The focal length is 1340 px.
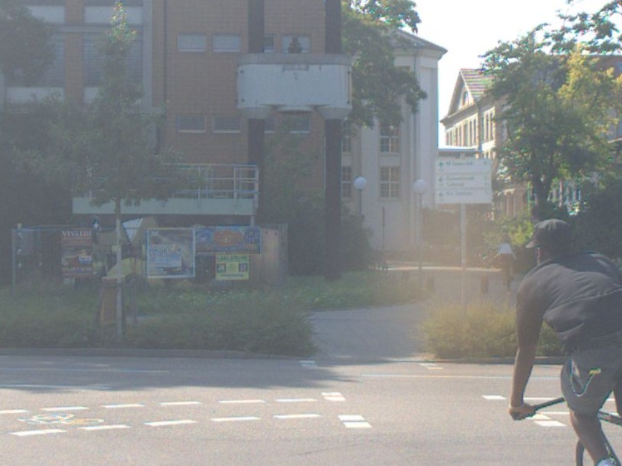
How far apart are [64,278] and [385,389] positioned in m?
21.4

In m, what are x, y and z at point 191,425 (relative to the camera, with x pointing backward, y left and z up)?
(-13.17, 1.16, -1.80)

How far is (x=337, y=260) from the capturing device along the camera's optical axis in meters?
41.8

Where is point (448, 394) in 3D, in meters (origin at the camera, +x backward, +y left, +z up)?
(-16.69, -1.70, -1.91)

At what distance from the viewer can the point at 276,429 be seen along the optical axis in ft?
41.9

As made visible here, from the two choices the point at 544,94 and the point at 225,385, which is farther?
the point at 544,94

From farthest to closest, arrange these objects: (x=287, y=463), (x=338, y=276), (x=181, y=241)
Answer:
(x=338, y=276) → (x=181, y=241) → (x=287, y=463)

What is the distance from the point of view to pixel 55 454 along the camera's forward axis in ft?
36.4

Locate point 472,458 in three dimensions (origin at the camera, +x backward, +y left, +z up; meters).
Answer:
(-10.68, -1.28, -1.70)

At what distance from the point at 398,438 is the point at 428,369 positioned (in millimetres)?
9175

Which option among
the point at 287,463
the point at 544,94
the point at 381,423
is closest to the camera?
the point at 287,463

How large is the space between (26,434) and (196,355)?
37.2ft

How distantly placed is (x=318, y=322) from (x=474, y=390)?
12.0 meters

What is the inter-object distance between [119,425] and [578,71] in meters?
52.0

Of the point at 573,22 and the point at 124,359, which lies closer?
the point at 124,359

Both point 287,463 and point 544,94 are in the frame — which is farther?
point 544,94

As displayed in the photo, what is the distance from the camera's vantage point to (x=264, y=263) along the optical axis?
35883 mm

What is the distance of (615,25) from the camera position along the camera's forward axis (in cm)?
5291

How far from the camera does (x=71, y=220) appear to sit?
42919 millimetres

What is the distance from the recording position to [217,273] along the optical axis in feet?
113

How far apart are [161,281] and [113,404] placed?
2019 cm

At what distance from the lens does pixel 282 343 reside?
24.1 meters

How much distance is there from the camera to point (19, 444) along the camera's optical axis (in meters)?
11.7
